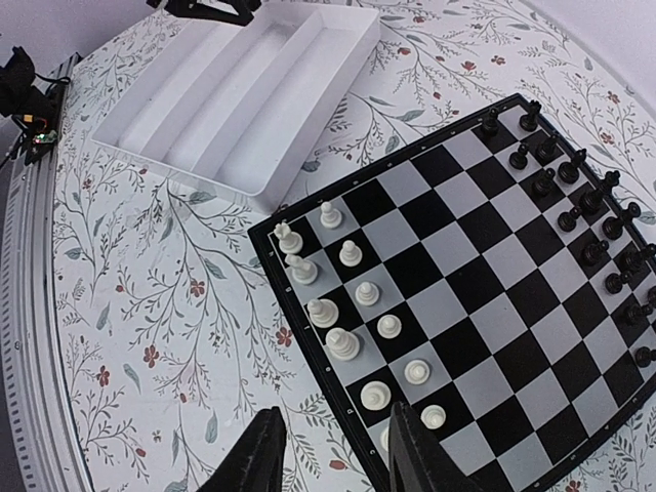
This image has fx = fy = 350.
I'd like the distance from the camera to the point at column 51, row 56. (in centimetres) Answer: 51.9 centimetres
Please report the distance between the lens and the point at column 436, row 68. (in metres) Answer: 0.329 metres
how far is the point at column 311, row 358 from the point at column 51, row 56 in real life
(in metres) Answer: 0.821 metres
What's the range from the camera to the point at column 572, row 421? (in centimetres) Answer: 17.6 centimetres
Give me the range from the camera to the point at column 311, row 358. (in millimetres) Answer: 226 millimetres
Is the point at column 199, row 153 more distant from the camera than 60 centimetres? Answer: no
